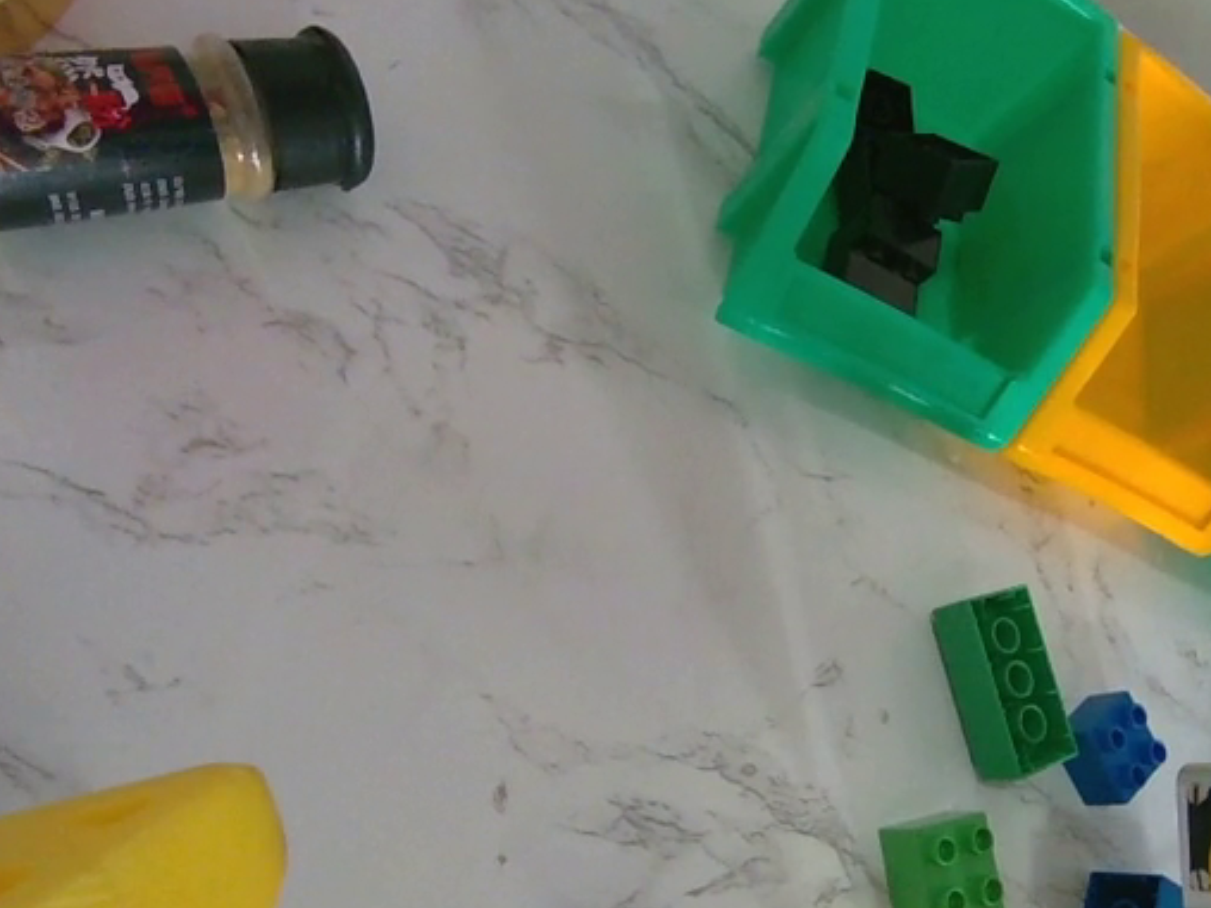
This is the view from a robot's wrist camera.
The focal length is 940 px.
In a 1x2 grid whose cells are indexed by increasing x, which cell contains the green brick @ (1009,701), column 0 or column 1? column 1
Poking the green brick @ (1009,701) so it moves away from the image's vertical centre line: right or left side? left
